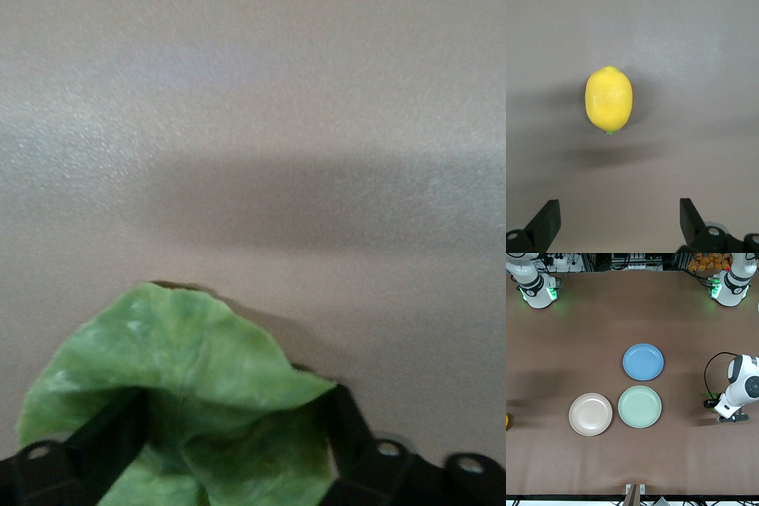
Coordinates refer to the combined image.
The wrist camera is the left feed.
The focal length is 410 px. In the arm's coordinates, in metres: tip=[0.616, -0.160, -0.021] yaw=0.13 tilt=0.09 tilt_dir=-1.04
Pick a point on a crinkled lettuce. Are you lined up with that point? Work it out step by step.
Crinkled lettuce: pixel (184, 359)
Where the gripper would land: (235, 412)
Offset right in the picture ≈ -0.014 m
Offset up in the picture ≈ 0.037 m
Picture right, in the arm's axes = (cos(yaw), sin(yaw)) = (cos(0.13), sin(0.13)) = (0.992, 0.130)
Picture up, in the arm's axes = (-sin(yaw), cos(yaw)) = (-0.130, 0.992)
Move = offset right * picture right + offset up * picture up = -0.014 * (0.992, 0.130) + 0.037 * (-0.130, 0.992) = (-0.019, 0.035) m
Goal = tip + move = (0.616, -0.160) + (-0.019, 0.035) = (0.597, -0.125) m
Distance to move = sqrt((-0.019)^2 + 0.035^2) = 0.040 m
Lined up (within 0.02 m)? 0.040 >= 0.02, so no
